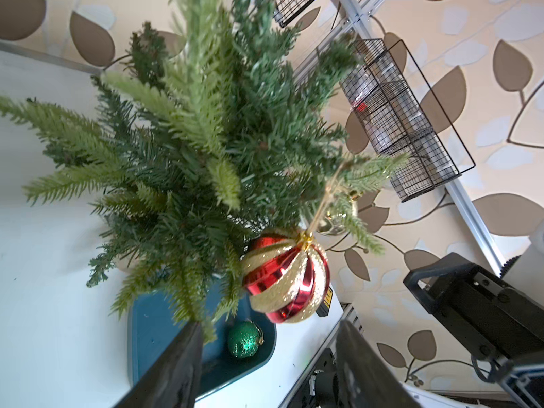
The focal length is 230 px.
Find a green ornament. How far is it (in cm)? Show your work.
Location: (244, 335)
Edge pixels: (227, 343), (262, 334)
Apparent size = sqrt((262 - 227)^2 + (343 - 334)^2) = 36 px
Real size: about 6.3 cm
Depth = focal length * real size / apparent size = 230 * 6.3 / 36 = 40.2 cm
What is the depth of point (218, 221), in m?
0.202
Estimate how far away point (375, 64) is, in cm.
61.4
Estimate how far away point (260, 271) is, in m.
0.172
